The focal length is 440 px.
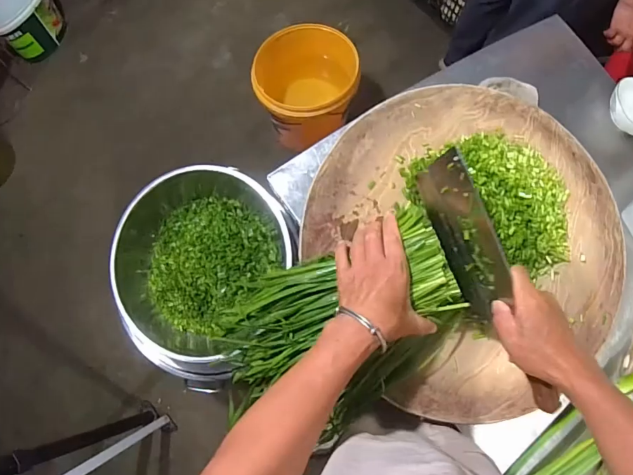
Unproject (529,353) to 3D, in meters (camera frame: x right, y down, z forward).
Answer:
(0.203, 0.113, 0.374)

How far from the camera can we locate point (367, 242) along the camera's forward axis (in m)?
0.493

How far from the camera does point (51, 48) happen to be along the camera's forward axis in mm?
1450

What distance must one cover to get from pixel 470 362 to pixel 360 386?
0.148 metres

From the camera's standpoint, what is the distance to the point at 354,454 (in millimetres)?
361

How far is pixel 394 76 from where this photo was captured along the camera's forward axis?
1.540m

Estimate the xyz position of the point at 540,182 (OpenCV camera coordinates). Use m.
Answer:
(0.295, -0.078, 0.521)

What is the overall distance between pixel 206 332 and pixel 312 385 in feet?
1.903

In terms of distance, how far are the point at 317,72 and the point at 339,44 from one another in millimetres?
131

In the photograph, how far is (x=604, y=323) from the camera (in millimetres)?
516

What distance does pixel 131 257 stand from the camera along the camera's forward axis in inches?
36.39

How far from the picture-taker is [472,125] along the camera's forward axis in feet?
1.865

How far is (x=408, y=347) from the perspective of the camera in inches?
20.04

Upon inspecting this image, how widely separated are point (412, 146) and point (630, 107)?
0.460m

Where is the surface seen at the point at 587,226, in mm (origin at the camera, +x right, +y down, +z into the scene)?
(389, -20, 543)

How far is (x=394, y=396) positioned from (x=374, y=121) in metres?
0.363

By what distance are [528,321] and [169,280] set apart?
740 mm

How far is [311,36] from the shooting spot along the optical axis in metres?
1.138
